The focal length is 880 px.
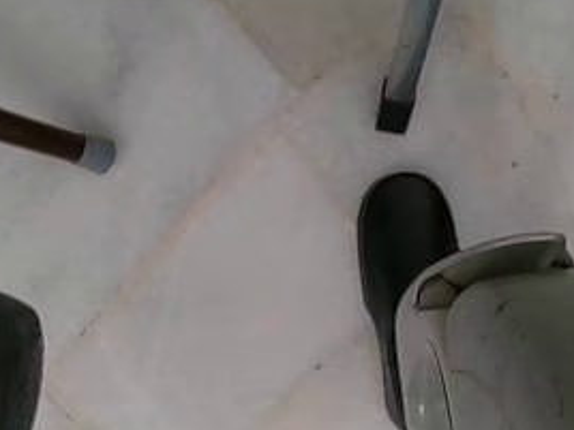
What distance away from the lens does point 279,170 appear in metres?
0.636

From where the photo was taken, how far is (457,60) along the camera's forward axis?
2.073 feet

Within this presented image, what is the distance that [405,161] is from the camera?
635 millimetres

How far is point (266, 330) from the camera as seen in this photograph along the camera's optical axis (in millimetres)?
643

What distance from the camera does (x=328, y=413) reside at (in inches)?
25.40

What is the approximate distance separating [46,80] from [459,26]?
30.0 centimetres

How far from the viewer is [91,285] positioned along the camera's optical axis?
642 millimetres

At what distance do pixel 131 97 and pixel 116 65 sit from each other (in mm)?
25

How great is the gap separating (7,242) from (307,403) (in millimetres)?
254

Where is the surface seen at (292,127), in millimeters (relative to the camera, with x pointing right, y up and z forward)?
(4, 63, 634)

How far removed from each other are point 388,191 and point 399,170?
0.019m

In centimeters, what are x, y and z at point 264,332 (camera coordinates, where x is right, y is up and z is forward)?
(-1.7, -8.8, 64.2)

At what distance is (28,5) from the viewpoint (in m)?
0.632

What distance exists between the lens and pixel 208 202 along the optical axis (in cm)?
63.8

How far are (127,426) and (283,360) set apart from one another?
0.426ft

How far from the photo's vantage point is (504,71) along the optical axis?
633 mm

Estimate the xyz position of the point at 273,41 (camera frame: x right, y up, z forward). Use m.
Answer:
(-0.010, 0.123, 0.631)

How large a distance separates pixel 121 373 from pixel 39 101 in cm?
21.0
